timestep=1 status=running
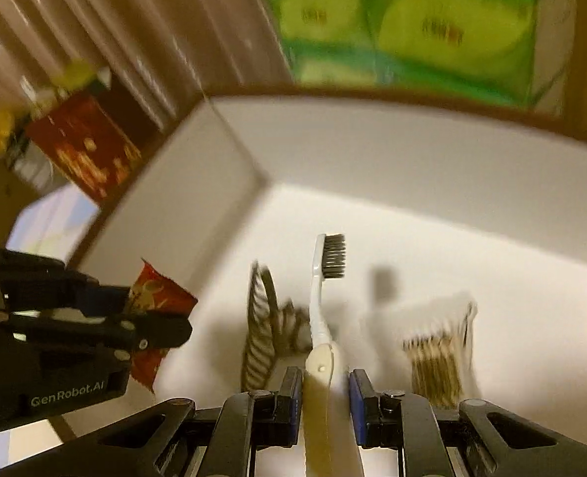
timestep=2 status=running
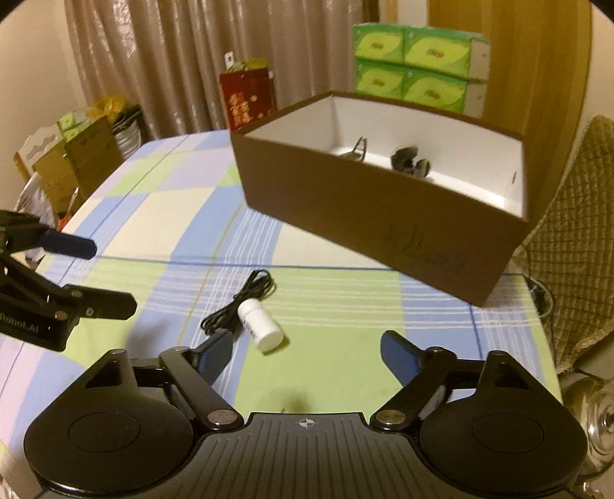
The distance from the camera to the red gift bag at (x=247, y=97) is 49.0 centimeters.
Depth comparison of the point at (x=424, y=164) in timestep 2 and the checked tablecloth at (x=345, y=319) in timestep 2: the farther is the point at (x=424, y=164) in timestep 2.
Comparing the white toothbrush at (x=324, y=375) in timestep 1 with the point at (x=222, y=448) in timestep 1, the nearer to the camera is the point at (x=222, y=448) in timestep 1.
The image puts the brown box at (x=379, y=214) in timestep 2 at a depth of 26.8 centimeters.
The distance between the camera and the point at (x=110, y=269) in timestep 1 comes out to 24.4 centimeters.
